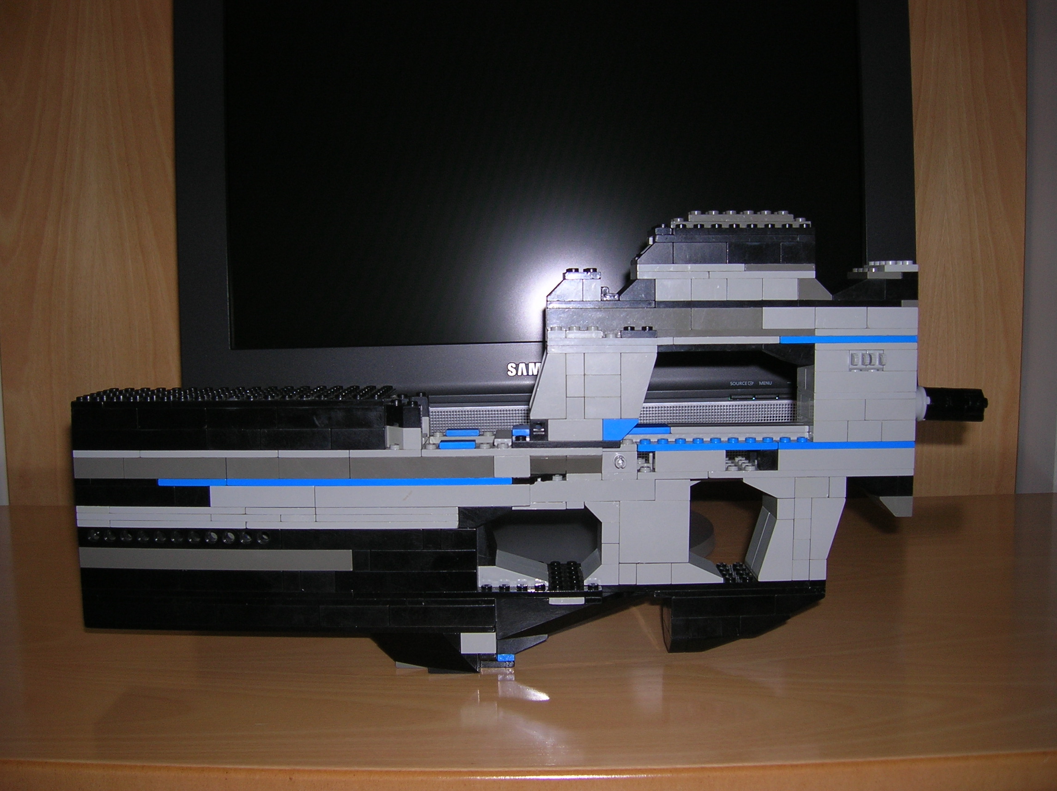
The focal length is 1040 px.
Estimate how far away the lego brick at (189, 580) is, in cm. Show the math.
Opposite edges: (80, 580), (299, 582)
True size ≈ 9.9 cm
Size in the image = √((299 − 80)² + (582 − 580)²) = 219 px
Distance = focal length × true size / size in the image = 1040 × 9.9 / 219 = 47.0 cm
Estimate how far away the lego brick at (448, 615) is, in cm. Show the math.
Opposite edges: (388, 613), (495, 613)
True size ≈ 4.8 cm
Size in the image = 495 − 388 = 107 px
Distance = focal length × true size / size in the image = 1040 × 4.8 / 107 = 46.7 cm
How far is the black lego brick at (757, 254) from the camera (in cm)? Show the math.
Opposite edges: (728, 253), (780, 252)
True size ≈ 2.3 cm
Size in the image = √((780 − 728)² + (253 − 252)²) = 52 px
Distance = focal length × true size / size in the image = 1040 × 2.3 / 52 = 46.0 cm
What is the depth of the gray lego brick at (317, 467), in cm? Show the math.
Opposite edges: (278, 467), (349, 467)
True size ≈ 3.2 cm
Size in the image = 349 − 278 = 71 px
Distance = focal length × true size / size in the image = 1040 × 3.2 / 71 = 46.9 cm
